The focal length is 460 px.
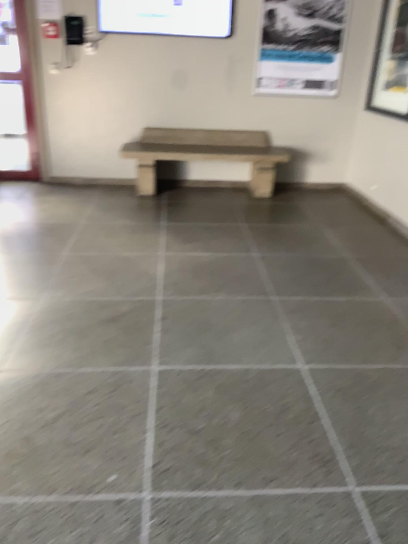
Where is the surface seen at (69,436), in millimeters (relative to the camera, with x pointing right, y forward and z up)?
(-503, 1737, -616)

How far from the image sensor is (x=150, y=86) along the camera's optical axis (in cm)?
473

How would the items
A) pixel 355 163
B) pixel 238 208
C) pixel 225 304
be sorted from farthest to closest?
pixel 355 163, pixel 238 208, pixel 225 304

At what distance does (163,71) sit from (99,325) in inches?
126

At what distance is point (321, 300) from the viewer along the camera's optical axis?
9.22ft

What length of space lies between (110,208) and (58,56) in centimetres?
168

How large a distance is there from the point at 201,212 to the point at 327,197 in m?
1.52

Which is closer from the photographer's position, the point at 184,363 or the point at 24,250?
the point at 184,363

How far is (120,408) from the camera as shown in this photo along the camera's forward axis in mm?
1880

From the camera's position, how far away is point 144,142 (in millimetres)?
4677

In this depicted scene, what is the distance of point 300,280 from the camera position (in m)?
3.04

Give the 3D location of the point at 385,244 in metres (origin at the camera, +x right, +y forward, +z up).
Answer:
(1.44, 3.68, 0.22)

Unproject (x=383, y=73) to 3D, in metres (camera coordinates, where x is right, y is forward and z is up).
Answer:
(1.67, 4.31, 1.85)

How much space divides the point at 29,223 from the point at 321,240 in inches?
95.1

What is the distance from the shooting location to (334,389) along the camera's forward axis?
2043 millimetres

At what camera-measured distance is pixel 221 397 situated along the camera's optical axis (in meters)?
1.96

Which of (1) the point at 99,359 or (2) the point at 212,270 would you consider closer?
(1) the point at 99,359

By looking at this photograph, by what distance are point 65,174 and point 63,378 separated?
11.2ft

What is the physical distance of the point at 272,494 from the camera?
1.53 meters

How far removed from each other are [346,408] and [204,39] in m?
3.93

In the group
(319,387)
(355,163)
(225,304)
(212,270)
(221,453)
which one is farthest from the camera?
(355,163)

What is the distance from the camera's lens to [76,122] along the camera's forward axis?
15.8 feet

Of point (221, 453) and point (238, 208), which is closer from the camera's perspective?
point (221, 453)
